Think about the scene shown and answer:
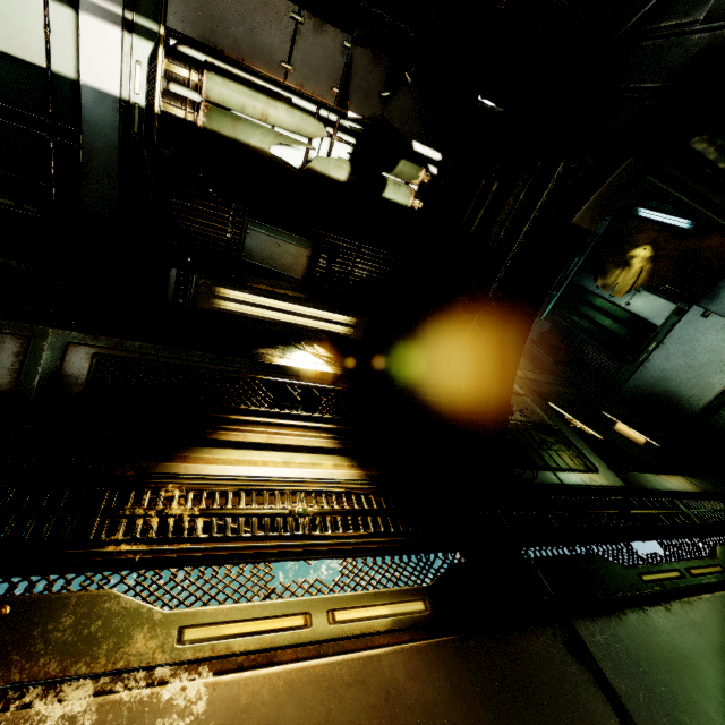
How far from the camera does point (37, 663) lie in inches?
58.1

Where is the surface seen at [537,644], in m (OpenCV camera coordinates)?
(1.13, 1.82, 2.35)

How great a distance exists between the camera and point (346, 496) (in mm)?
2768

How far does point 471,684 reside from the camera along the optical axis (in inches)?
79.3

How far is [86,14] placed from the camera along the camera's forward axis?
117 inches

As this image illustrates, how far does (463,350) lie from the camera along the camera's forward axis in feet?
13.4

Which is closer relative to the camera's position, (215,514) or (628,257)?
(215,514)

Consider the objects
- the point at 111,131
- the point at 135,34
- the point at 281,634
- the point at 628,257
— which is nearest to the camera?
the point at 281,634

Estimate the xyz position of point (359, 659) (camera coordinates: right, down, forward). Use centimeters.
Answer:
(-2, 158, 192)

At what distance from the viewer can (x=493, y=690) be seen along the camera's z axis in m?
2.03

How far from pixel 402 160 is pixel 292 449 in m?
3.45

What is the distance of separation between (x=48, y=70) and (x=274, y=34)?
1.98m

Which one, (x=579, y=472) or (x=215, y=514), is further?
(x=579, y=472)

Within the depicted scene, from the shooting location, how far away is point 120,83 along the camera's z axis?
3260 millimetres

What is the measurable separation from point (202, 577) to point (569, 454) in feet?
14.3

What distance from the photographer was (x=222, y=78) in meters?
3.40

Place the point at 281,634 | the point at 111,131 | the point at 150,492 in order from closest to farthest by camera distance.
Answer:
1. the point at 281,634
2. the point at 150,492
3. the point at 111,131

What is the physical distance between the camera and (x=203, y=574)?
6.75 feet

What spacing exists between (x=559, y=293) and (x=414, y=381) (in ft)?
30.9

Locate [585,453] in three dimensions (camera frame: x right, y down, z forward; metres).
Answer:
(2.94, 1.20, 4.78)

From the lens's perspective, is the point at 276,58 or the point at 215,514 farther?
the point at 276,58

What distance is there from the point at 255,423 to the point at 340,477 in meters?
0.83

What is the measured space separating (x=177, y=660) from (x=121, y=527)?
2.55ft
